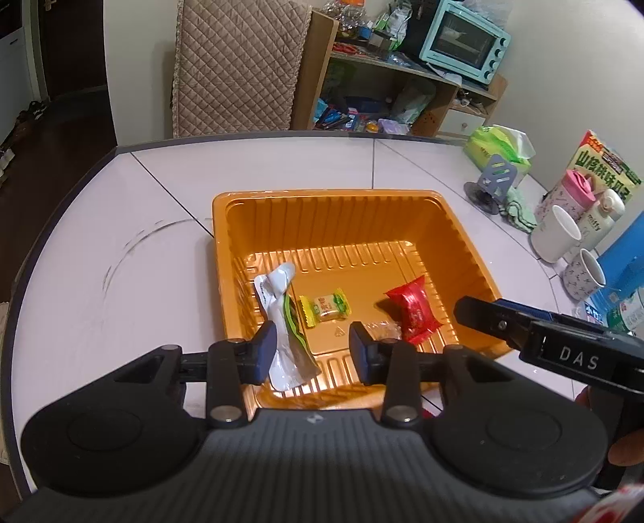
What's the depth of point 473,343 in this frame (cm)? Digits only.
28.7
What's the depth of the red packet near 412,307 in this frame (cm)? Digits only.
28.9
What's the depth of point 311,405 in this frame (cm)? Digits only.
20.1
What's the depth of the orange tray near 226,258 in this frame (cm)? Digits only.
23.6
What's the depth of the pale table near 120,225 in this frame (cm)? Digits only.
30.7
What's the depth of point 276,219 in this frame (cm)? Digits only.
30.7
